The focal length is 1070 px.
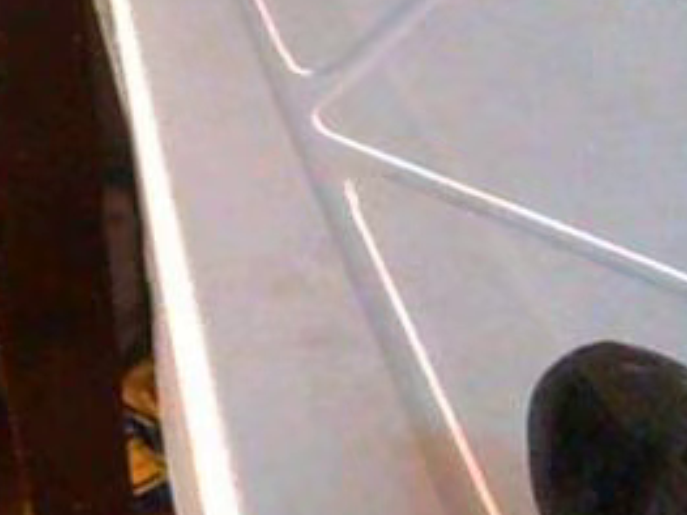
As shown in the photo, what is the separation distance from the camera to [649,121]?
21.4 cm

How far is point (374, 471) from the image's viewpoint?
5.47 inches

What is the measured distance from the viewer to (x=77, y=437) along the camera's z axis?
543mm

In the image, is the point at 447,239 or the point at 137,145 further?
the point at 137,145

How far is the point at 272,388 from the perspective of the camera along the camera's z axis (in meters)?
0.15

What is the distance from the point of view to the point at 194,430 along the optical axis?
6.16 inches

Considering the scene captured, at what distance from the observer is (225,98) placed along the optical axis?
218 millimetres

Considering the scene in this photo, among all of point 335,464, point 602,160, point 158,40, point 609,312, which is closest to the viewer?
point 335,464

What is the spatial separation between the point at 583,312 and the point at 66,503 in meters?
0.47

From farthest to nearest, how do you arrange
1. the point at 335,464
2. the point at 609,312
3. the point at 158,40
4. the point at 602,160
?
the point at 158,40 > the point at 602,160 > the point at 609,312 > the point at 335,464

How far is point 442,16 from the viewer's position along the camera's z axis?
247 millimetres

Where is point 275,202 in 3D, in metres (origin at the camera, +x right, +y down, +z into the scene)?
(-0.012, -0.009, 0.189)

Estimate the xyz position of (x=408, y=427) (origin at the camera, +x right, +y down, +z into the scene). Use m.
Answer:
(0.009, 0.023, 0.146)

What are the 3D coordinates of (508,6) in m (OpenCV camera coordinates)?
(0.036, -0.056, 0.252)

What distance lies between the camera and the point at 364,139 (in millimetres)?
205

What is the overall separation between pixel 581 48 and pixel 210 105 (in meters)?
0.08

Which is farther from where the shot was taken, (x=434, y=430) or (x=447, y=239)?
(x=447, y=239)

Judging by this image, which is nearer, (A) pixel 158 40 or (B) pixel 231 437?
(B) pixel 231 437

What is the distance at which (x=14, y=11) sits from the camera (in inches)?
14.98

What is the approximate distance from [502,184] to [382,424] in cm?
6.4

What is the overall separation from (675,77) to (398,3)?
0.206ft

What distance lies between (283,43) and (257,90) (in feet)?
0.07

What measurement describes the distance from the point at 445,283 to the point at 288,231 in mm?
29
